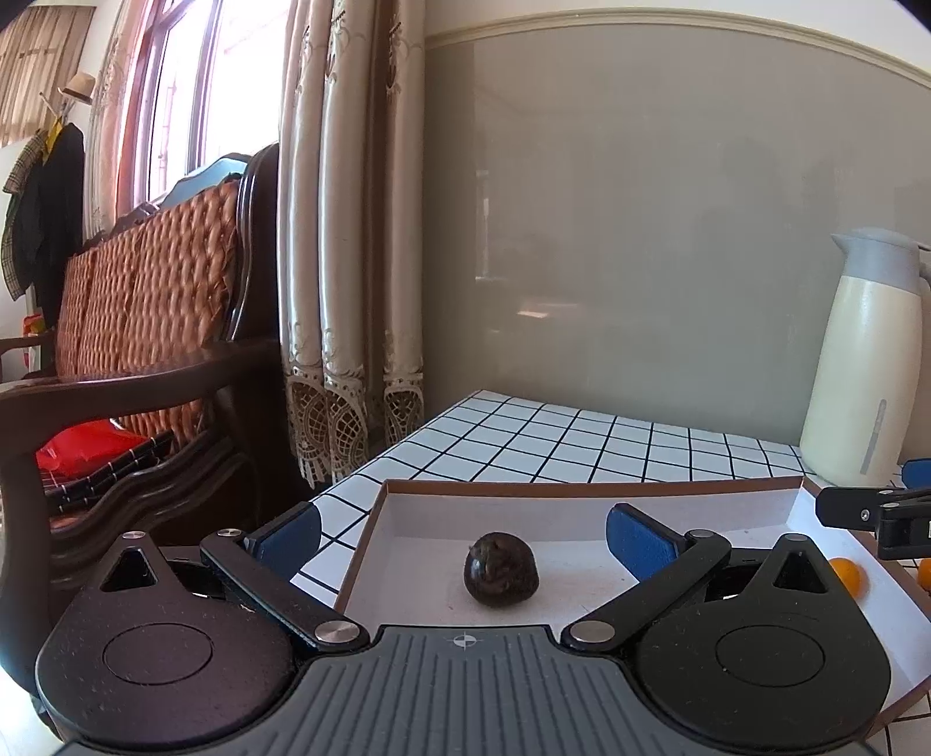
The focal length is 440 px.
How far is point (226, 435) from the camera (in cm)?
62.4
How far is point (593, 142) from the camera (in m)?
0.473
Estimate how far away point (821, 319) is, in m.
0.399
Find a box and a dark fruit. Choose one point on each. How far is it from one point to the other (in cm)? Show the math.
Box: pixel (422, 528), depth ~ 28.4 cm
Dark fruit: pixel (499, 576), depth ~ 23.3 cm
Gap in the image plane ~ 5.0 cm
Depth gap = 28.4 - 23.3 = 5.1 cm
Distance = sqrt(gap in the image plane**2 + depth gap**2) = sqrt(5.0**2 + 5.1**2) = 7.1 cm
